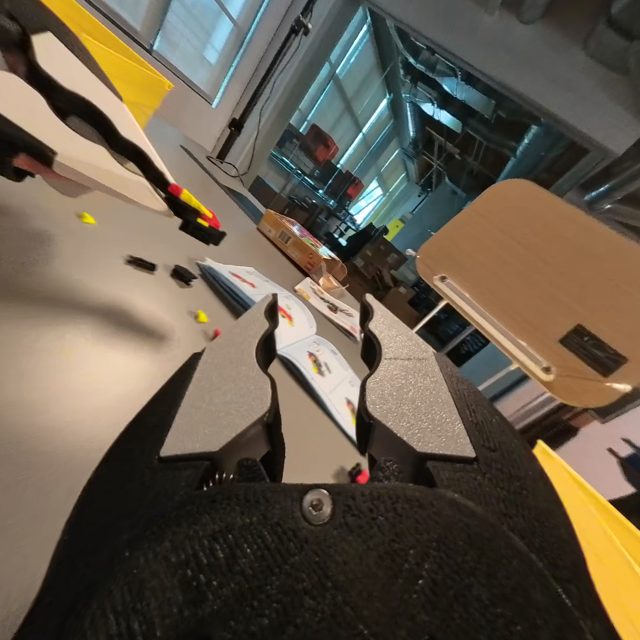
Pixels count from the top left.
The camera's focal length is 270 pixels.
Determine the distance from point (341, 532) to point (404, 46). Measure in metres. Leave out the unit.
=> 4.64
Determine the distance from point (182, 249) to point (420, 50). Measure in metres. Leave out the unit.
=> 4.32
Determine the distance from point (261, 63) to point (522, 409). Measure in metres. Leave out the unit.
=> 5.30
